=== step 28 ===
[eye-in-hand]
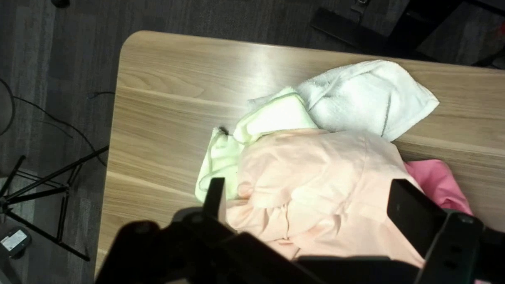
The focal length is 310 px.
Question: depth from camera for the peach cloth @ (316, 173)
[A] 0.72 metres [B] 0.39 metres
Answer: B

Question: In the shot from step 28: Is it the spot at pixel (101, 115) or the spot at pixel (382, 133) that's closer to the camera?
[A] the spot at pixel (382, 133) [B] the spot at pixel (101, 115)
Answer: A

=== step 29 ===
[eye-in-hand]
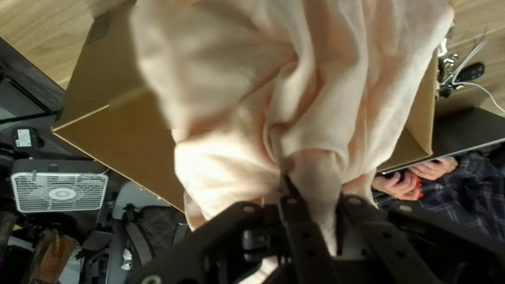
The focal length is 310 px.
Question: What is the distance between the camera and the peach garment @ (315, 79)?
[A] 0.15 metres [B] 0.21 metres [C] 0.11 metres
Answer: A

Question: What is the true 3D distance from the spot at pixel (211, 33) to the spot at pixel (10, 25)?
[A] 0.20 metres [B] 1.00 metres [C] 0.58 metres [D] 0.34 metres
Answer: C

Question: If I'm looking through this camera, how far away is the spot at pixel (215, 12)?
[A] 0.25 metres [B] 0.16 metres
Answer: B

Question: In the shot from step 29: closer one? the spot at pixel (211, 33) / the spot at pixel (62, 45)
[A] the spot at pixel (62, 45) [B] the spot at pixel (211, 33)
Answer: B

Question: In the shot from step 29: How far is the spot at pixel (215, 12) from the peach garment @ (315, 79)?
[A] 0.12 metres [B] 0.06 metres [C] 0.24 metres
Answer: B

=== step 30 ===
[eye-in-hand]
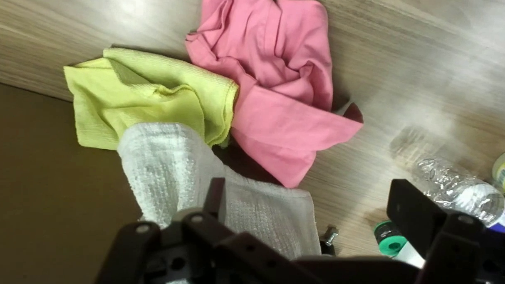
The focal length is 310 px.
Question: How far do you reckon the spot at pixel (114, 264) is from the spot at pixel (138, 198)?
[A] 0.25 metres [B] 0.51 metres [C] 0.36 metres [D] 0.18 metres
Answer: D

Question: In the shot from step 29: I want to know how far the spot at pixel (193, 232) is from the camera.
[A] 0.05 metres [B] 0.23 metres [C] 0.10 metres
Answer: C

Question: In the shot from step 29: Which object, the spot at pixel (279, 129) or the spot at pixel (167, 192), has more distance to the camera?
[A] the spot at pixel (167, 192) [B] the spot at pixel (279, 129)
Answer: A

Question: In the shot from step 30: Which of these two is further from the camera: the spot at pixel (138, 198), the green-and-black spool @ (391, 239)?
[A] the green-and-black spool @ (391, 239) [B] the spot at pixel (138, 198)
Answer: A

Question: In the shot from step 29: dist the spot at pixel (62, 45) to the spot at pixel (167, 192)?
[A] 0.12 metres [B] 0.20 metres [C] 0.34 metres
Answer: C

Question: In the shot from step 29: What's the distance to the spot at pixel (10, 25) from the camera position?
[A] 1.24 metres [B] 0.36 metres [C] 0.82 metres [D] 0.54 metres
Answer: D

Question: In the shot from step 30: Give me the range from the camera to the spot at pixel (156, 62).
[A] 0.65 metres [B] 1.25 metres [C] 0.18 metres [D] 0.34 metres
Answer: D

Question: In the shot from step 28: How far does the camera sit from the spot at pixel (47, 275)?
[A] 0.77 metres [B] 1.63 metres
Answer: B

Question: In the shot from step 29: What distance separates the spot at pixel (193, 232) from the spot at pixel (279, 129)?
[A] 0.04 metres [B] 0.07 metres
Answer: B

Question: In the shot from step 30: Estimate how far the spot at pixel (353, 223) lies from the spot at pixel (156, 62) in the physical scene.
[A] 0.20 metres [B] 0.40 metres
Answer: B

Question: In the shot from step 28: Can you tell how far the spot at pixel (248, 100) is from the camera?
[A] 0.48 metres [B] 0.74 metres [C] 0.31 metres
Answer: A

